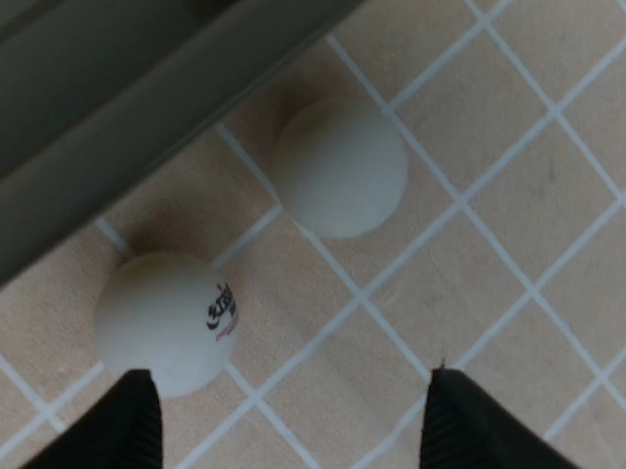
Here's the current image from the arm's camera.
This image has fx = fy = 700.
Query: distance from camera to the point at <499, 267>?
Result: I'd estimate 247 millimetres.
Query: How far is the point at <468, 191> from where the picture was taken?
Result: Roughly 246 millimetres.
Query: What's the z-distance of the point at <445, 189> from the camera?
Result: It's roughly 244 millimetres from the lens.
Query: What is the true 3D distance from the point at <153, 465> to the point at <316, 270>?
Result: Straight line: 129 millimetres.
